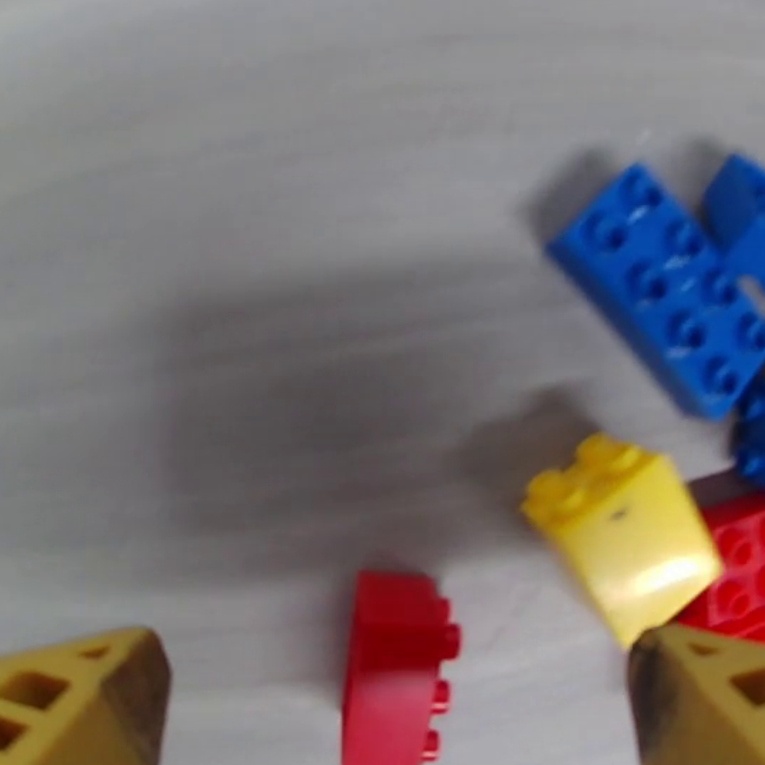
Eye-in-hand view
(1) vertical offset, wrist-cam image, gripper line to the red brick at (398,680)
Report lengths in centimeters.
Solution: In the end effector frame, the vertical misalignment between the approach axis and the red brick at (398,680) is 2.8 cm down.
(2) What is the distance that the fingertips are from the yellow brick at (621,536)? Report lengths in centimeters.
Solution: The straight-line distance between the gripper tips and the yellow brick at (621,536) is 6.0 cm.
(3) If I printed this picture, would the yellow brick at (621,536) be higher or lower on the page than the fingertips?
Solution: In the picture, the yellow brick at (621,536) appears higher than the fingertips.
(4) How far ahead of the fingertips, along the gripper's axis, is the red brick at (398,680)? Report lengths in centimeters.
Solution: Projected onto the approach axis, the distance from the fingertips to the red brick at (398,680) comes to 1.7 cm.
